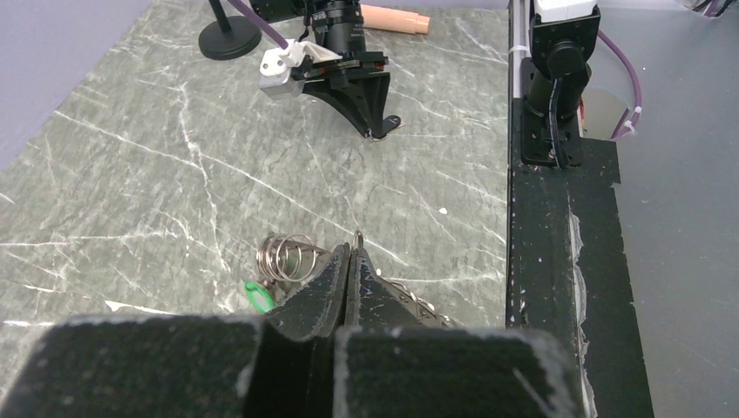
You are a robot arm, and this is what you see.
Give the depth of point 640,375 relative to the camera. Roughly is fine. 33cm
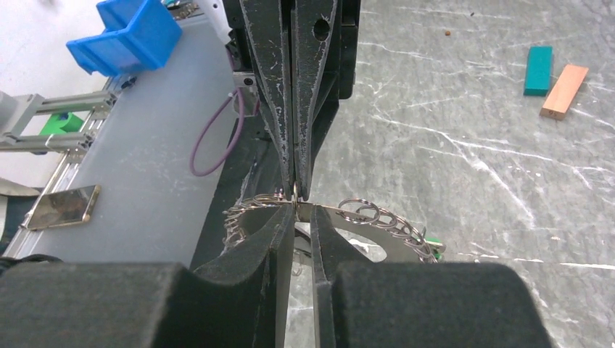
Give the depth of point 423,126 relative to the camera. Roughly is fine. 44cm
